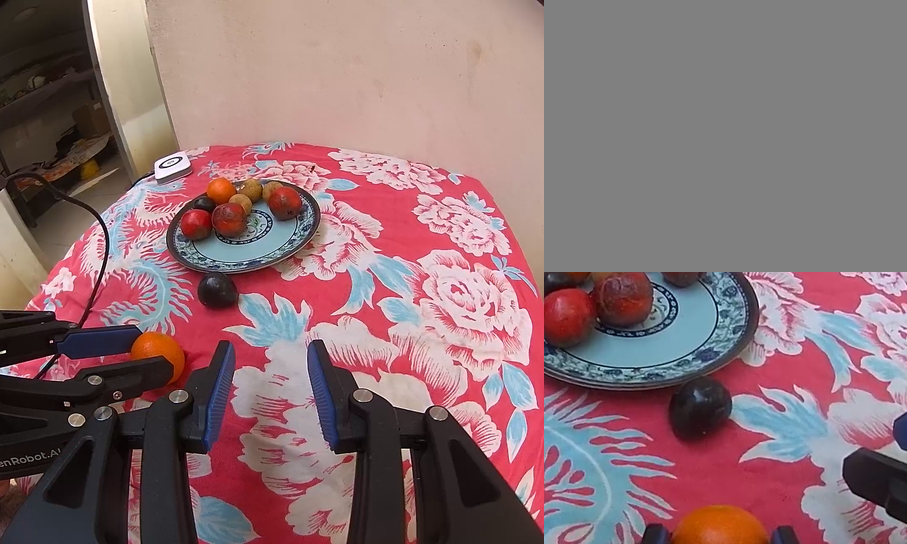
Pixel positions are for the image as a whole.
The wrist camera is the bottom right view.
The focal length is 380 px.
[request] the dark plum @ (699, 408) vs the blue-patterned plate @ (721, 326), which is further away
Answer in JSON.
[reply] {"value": "blue-patterned plate"}
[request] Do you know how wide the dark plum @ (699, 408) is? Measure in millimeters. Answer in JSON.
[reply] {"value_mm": 29}
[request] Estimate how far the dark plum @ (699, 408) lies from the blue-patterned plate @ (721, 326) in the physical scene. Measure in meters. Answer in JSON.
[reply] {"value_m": 0.076}
